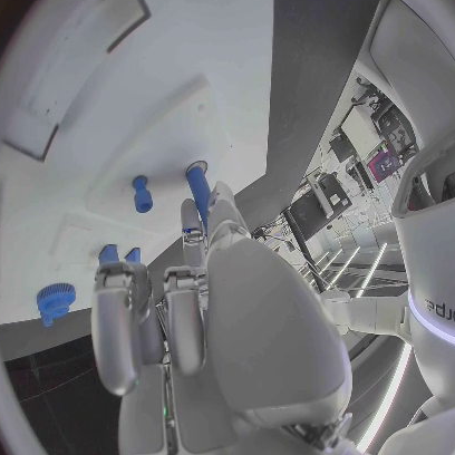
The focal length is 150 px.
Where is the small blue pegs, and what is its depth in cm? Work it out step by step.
Position in the image: (141, 191)
Edges: (139, 176), (145, 212)
Size in the image = √((145 - 139)² + (212 - 176)²) = 36 px
Real size ≈ 2.3 cm
Depth = focal length · real size / size in the image = 150 · 2.3 / 36 = 9.6 cm
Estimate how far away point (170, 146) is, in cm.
9.1
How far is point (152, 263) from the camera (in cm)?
24.9
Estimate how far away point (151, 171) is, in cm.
9.5
